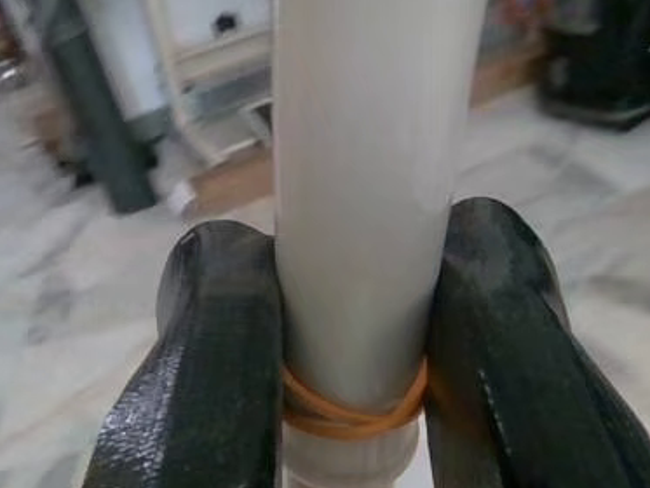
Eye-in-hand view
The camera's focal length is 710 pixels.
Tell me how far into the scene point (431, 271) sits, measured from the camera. ~8.2 cm
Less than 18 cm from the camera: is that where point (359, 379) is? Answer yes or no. yes
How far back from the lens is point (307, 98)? ~7.0 cm
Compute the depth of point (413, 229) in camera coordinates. ~7.7 cm
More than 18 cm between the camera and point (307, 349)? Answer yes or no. no
